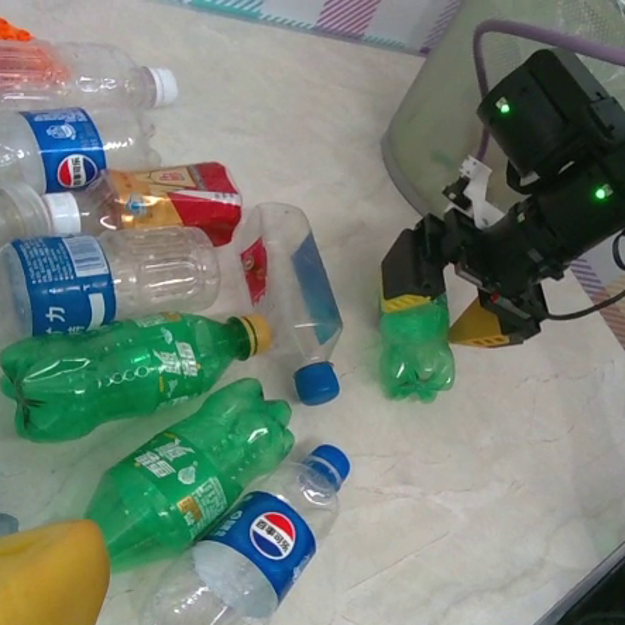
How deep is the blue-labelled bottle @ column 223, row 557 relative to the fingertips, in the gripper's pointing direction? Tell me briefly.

The blue-labelled bottle @ column 223, row 557: 6 inches.

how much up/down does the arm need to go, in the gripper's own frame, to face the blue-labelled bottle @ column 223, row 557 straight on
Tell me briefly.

6 inches down in the wrist view.

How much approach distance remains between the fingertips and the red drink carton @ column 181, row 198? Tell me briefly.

The red drink carton @ column 181, row 198: 13 inches.

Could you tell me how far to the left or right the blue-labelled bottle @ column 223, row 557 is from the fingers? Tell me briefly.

3 inches to the left.

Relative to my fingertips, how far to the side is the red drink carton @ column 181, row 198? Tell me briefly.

Should be 6 inches to the left.

